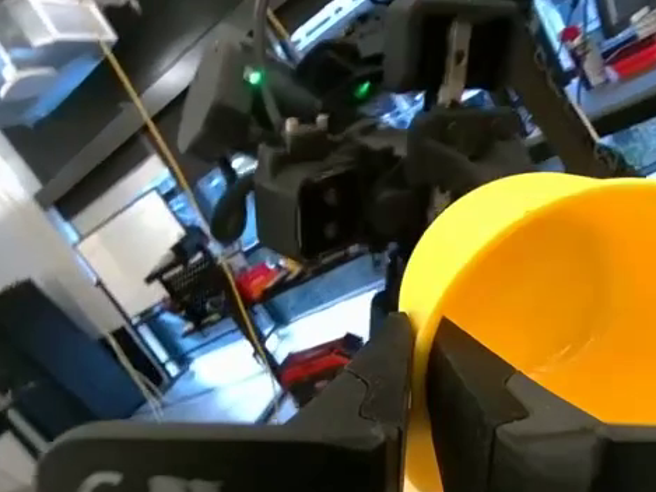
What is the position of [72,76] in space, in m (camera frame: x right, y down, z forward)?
(-1.952, -1.305, 3.658)

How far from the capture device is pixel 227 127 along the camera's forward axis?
24.9 cm

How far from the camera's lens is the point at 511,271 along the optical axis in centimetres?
12.8

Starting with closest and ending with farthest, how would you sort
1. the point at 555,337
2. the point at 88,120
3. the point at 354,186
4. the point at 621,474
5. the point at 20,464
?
the point at 621,474, the point at 555,337, the point at 354,186, the point at 20,464, the point at 88,120

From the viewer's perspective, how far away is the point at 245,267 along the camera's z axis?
281.8 cm

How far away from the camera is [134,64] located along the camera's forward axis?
12.037ft

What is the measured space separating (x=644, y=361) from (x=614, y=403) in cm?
1.5

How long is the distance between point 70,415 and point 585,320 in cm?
490.0

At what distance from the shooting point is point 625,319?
0.128m

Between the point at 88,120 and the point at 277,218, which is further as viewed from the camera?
the point at 88,120

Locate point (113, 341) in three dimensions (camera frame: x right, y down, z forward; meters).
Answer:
(-2.140, 0.967, 4.746)

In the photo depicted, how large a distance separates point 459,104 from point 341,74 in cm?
9.4

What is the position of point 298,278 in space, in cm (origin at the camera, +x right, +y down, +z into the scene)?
(-14.6, 17.1, 238.5)

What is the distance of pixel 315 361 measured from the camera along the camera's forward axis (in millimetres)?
2393

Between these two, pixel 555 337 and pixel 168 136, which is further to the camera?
pixel 168 136

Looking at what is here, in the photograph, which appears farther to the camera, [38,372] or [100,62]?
[38,372]

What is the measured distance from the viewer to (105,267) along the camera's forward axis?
4.473 m

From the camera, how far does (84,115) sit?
3971mm

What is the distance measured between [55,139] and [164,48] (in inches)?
55.33

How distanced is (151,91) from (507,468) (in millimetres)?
4112

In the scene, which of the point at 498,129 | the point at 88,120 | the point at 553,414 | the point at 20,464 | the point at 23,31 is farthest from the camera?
the point at 88,120

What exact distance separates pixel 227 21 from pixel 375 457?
147.43 inches

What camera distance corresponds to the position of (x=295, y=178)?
0.679 feet
